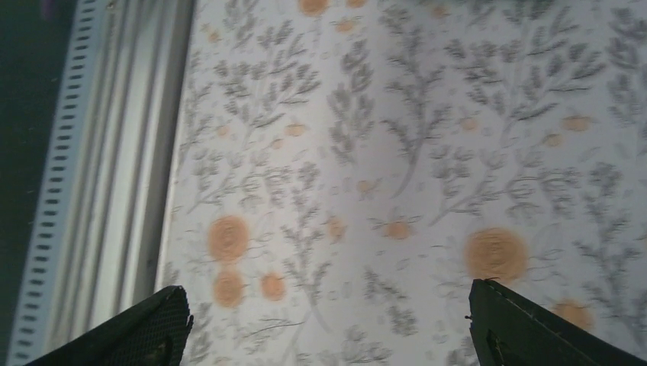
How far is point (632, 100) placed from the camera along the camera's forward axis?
215 millimetres

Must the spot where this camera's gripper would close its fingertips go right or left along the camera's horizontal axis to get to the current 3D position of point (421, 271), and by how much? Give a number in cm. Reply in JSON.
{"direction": "right", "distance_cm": 6.6}

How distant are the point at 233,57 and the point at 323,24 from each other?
88 mm

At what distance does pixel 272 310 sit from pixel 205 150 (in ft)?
0.490

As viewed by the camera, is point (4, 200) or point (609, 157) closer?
point (609, 157)

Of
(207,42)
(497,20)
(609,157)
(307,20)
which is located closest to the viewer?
(609,157)

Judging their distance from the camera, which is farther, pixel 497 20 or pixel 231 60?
pixel 231 60

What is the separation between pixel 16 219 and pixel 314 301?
32.0 centimetres

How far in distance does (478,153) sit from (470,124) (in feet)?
0.073

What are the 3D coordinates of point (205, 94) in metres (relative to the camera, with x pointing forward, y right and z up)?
(0.302, -0.110, 0.085)

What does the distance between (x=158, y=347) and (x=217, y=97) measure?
0.255m

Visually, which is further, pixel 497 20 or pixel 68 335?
pixel 68 335

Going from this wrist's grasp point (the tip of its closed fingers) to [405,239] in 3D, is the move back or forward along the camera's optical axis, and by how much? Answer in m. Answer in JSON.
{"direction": "forward", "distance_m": 0.141}

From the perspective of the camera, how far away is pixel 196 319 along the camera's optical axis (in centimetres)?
26.8

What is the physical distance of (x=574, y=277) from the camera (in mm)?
206

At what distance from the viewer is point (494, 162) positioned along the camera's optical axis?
0.230 m

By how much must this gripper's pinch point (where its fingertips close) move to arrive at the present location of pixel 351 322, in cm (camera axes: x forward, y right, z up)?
(14.1, 1.7, -6.5)

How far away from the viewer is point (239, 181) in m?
0.279

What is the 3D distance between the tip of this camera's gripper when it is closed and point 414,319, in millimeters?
156

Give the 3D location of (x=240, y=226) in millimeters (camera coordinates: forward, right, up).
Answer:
(271, -70, -33)

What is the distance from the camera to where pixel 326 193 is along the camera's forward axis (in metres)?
0.257

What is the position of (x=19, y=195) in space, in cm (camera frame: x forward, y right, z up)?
(33.2, -31.3, -1.0)

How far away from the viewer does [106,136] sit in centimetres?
31.9

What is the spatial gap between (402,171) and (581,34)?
6.19 inches

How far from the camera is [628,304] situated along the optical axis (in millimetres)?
198

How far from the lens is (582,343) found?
59 mm

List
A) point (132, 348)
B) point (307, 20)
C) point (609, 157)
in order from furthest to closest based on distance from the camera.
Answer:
point (307, 20), point (609, 157), point (132, 348)
